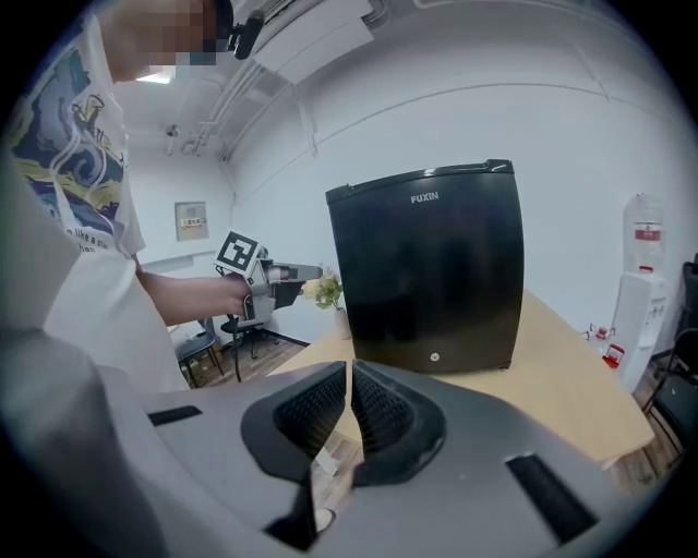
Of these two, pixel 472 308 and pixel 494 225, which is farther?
pixel 472 308

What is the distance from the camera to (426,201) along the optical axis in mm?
279

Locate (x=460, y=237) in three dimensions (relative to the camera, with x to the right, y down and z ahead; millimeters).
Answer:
(212, -83, 274)

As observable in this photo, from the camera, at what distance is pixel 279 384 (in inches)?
2.70

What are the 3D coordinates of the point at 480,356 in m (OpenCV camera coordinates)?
(0.307, 0.180, 0.306)

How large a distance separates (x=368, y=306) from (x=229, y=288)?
28.5 centimetres

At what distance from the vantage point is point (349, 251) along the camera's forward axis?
36.4 cm

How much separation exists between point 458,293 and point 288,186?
178.7 cm

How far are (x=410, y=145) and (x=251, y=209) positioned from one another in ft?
6.656

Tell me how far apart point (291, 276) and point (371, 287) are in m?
0.172

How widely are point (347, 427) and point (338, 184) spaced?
1.453 meters

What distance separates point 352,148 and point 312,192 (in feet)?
1.699

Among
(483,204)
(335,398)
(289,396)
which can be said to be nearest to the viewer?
(289,396)

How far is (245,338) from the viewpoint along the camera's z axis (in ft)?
7.004

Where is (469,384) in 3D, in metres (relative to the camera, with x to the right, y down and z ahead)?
(0.290, 0.251, 0.306)

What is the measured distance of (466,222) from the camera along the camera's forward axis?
0.866 ft

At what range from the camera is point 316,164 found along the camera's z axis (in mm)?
1291

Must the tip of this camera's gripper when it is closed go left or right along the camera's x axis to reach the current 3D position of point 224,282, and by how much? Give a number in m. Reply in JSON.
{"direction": "left", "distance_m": 0.207}

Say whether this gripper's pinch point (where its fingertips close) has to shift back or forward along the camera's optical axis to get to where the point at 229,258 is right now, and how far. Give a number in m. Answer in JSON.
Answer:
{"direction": "forward", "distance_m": 0.118}

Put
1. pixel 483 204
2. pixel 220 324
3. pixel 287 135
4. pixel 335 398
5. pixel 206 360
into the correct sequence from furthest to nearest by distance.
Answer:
1. pixel 220 324
2. pixel 206 360
3. pixel 287 135
4. pixel 483 204
5. pixel 335 398

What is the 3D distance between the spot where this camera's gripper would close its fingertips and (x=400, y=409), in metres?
0.055

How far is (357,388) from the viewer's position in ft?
0.312

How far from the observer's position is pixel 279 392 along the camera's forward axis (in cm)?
6.2

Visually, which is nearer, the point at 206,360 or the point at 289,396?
the point at 289,396

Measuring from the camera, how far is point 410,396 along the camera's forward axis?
0.062 meters

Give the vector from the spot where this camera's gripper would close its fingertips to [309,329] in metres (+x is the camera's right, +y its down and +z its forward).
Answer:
(-0.461, 0.525, 1.747)

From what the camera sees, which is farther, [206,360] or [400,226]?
[206,360]
